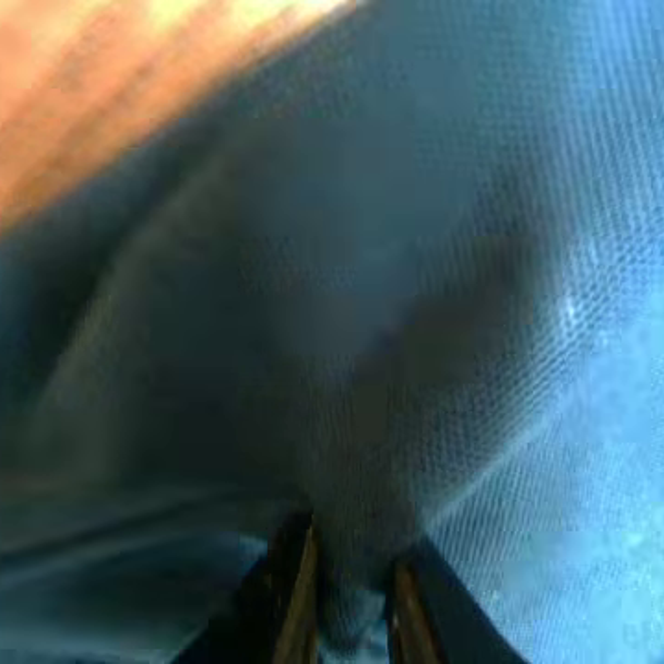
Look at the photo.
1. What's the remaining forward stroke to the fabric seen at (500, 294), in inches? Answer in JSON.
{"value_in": 0.3}
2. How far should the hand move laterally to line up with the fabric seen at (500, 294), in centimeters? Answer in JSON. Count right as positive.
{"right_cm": 2.1}
